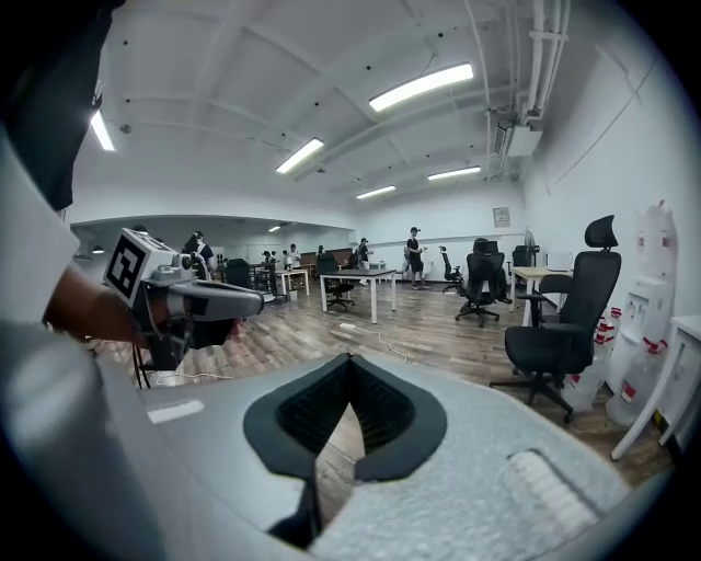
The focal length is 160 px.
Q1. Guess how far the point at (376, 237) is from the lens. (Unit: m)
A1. Around 5.985 meters.

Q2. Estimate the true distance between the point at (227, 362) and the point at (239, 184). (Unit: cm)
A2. I'd say 378.7 centimeters.

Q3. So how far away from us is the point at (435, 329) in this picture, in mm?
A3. Roughly 2018 millimeters from the viewpoint.

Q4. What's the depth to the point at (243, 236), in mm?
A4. Roughly 5664 millimeters from the viewpoint.

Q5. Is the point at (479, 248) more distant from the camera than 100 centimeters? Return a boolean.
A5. True

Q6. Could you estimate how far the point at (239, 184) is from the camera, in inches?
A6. Somewhere near 125.8 inches.

